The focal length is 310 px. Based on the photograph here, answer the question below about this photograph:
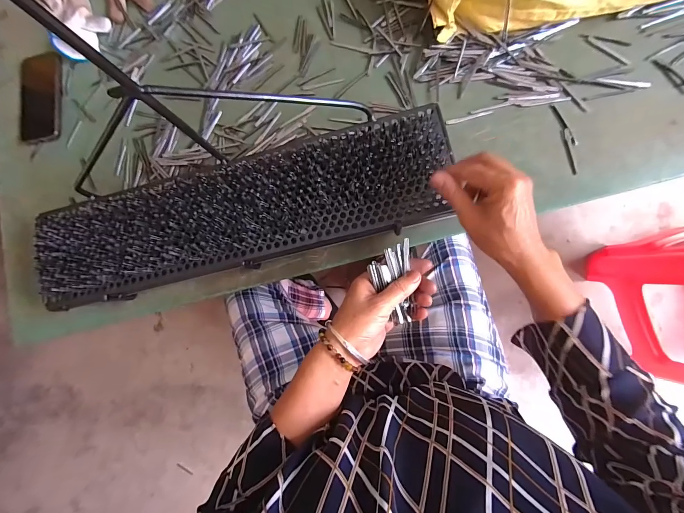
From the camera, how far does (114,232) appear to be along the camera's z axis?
1.418 ft

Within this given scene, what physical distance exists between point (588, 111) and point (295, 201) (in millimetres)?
436

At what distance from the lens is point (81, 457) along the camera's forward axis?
1154 millimetres

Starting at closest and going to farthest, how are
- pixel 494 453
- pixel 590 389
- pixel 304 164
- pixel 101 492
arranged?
pixel 494 453, pixel 590 389, pixel 304 164, pixel 101 492

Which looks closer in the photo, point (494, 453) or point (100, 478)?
point (494, 453)

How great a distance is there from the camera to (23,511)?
3.930 feet

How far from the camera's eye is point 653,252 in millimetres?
820

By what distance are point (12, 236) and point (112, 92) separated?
48.1 centimetres

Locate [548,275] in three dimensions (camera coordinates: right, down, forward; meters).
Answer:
(0.195, 0.018, 0.297)

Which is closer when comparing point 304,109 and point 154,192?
point 154,192

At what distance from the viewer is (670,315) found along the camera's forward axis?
96.9 cm

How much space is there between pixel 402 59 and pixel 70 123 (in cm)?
58.0

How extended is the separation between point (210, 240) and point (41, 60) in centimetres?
48.8

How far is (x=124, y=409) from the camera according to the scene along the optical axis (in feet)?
3.83

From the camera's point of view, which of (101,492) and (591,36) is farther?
(101,492)

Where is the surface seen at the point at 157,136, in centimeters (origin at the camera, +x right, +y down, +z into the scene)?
(-31.3, -20.4, 53.2)

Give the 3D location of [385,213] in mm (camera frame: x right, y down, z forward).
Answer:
(55, -56, 403)

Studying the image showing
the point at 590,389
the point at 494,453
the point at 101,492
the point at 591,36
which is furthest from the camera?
the point at 101,492

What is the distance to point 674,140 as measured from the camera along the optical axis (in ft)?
1.39

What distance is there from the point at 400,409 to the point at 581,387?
17.1 centimetres

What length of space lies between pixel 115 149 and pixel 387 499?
63.3cm

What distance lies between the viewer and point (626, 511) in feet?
0.67

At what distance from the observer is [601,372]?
28.5 centimetres
